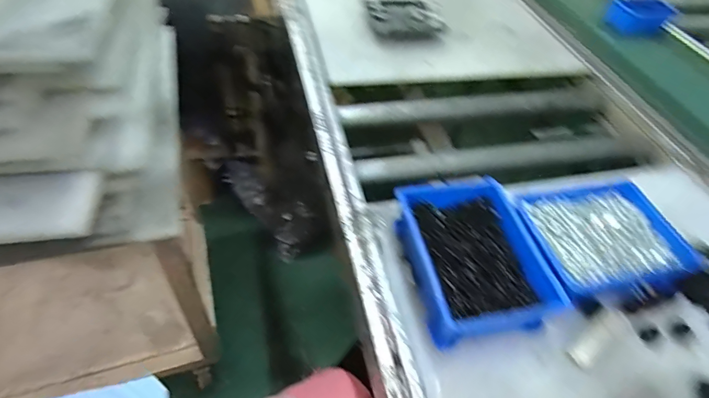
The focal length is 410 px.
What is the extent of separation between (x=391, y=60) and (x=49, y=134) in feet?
2.25

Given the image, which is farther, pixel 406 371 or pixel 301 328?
pixel 301 328

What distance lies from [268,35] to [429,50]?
425mm

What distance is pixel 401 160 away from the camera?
0.69m

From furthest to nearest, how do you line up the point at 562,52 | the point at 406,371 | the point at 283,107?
1. the point at 283,107
2. the point at 562,52
3. the point at 406,371

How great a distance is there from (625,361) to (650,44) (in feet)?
2.83

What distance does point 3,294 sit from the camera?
3.671 feet

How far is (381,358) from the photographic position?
450 millimetres

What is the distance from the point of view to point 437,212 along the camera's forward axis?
1.814 ft

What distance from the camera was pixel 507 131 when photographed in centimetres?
82.2

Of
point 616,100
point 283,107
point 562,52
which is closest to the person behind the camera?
point 616,100

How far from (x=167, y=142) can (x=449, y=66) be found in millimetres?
602

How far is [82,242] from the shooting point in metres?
0.49

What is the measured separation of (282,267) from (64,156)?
1.02m

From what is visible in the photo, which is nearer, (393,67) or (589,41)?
(393,67)

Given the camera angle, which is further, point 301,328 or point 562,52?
point 301,328

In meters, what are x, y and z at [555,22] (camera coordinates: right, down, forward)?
(0.524, -0.461, 1.065)

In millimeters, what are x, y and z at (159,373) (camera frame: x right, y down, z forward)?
(-482, 431, 1009)

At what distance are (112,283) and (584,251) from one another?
3.831 ft

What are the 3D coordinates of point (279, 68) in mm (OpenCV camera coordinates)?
(-210, -366, 1143)

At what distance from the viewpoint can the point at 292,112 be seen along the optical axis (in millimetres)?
1264

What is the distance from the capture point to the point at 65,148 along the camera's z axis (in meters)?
0.38

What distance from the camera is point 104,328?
3.575 feet
